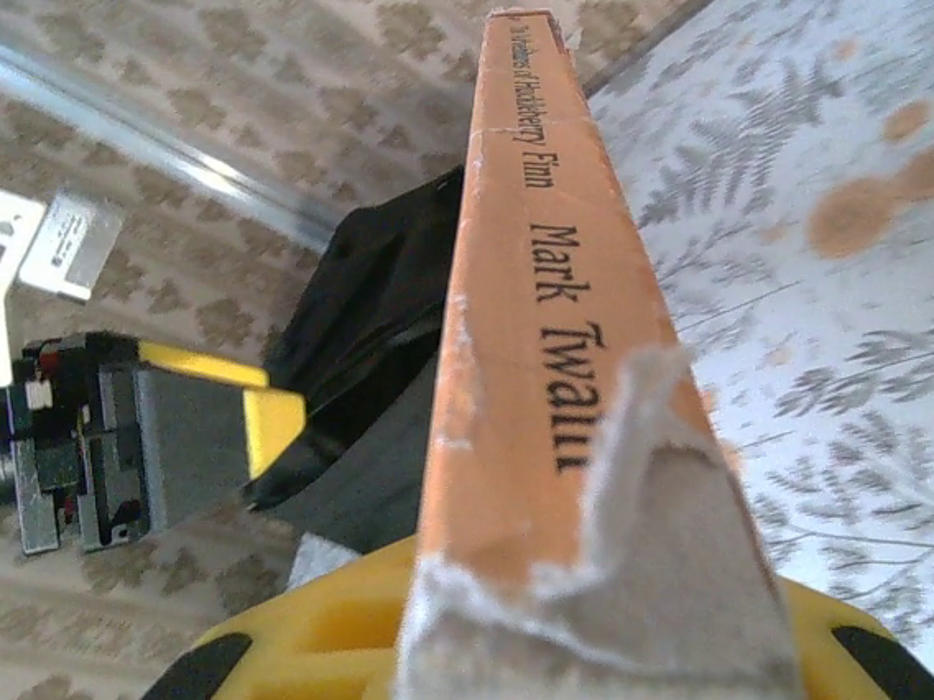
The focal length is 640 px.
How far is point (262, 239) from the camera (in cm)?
86.6
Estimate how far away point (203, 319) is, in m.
0.78
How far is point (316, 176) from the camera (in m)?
0.84
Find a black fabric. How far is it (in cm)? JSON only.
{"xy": [356, 370], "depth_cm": 35.6}
